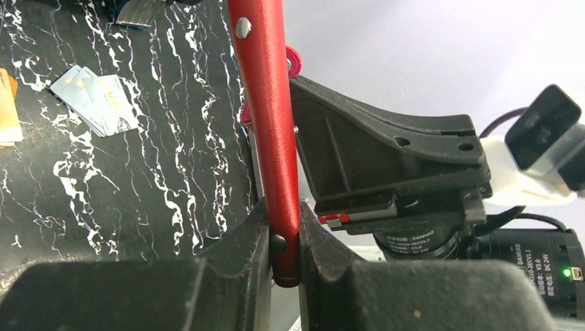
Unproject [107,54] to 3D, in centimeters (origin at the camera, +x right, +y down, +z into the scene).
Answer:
(-28.8, -17.2, 46.3)

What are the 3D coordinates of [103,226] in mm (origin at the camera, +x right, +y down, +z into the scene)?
(-275, 88, 431)

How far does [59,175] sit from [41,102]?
9.6cm

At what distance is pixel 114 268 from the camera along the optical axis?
32 millimetres

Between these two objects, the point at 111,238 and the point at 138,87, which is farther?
the point at 138,87

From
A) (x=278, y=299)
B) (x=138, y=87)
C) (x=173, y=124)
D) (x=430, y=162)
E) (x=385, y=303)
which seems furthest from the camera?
(x=278, y=299)

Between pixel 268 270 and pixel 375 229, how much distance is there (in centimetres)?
10.9

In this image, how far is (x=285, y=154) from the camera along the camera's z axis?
0.333ft

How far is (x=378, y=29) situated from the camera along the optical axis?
745mm

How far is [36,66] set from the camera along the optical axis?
1.251ft

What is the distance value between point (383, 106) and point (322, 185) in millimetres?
638

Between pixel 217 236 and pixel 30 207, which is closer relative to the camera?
pixel 30 207

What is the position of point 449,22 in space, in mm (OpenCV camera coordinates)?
(349, -317, 673)

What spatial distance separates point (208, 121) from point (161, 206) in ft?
0.68

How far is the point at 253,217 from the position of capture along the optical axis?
0.11 metres

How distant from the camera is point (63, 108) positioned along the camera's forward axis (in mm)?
404

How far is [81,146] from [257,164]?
37.9 centimetres

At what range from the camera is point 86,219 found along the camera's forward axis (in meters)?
0.41

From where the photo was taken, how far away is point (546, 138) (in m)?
0.17

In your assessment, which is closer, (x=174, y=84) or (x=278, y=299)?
(x=174, y=84)

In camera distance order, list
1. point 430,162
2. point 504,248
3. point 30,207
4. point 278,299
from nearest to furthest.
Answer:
point 430,162
point 504,248
point 30,207
point 278,299

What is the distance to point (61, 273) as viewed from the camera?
3.2 centimetres
